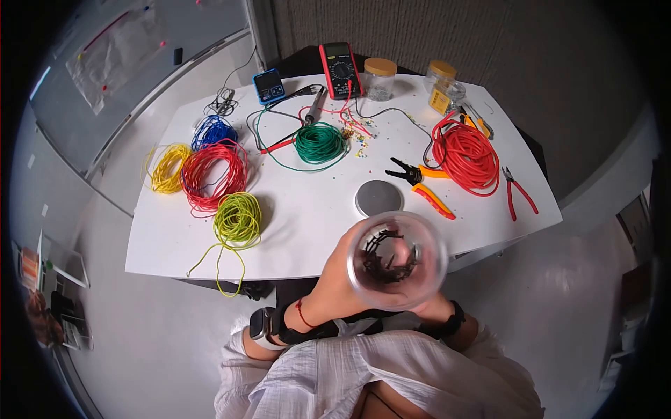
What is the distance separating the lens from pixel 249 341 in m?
0.263

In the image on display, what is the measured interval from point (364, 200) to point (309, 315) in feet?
0.733

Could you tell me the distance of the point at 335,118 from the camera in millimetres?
494

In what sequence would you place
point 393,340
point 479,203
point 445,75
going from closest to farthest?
point 393,340 < point 479,203 < point 445,75

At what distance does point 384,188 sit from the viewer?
0.396 meters

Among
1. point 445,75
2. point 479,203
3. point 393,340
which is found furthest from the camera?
point 445,75

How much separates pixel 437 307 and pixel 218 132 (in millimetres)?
567

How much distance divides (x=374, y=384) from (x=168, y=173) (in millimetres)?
623

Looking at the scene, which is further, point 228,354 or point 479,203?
point 479,203

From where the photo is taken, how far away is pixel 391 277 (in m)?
0.289

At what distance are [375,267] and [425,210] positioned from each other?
16.0 cm

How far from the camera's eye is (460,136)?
0.415 meters

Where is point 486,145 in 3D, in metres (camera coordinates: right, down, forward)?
(0.362, -0.153, 0.417)

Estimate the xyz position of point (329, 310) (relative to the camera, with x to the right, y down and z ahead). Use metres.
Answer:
(-0.011, 0.123, 0.235)

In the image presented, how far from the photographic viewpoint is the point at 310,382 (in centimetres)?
17.9

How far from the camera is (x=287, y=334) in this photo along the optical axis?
24.6cm

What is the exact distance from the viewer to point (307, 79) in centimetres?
57.3

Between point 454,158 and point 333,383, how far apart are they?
447mm

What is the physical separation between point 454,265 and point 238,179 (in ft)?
3.270

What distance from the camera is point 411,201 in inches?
15.21

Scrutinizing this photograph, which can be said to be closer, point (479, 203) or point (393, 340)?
point (393, 340)

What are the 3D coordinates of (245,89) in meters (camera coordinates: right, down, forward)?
(-0.307, -0.391, 0.577)

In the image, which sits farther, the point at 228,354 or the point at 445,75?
the point at 445,75
